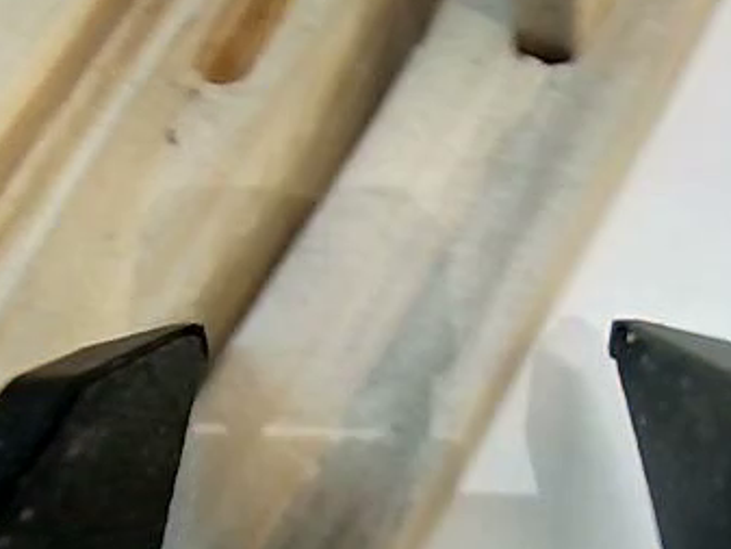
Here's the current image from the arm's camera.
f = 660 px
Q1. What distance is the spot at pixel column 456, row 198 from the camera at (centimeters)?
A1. roughly 11.0 cm

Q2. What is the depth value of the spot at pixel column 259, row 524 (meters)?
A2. roughly 0.098 m

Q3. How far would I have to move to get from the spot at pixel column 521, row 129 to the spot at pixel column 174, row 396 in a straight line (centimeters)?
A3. roughly 6.9 cm

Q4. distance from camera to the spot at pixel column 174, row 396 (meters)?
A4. roughly 0.092 m

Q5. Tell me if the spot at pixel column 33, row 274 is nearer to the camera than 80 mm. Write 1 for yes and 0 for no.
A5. 0

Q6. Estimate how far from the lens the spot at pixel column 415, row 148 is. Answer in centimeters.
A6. roughly 11.6 cm

